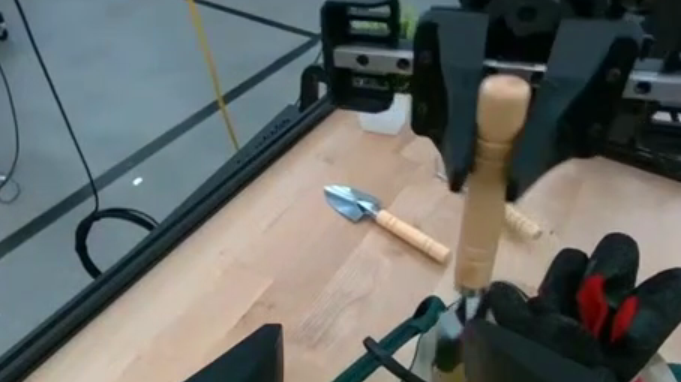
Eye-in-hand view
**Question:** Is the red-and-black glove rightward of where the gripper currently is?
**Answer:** yes

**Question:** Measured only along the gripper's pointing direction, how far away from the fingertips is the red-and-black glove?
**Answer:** 0.132 metres

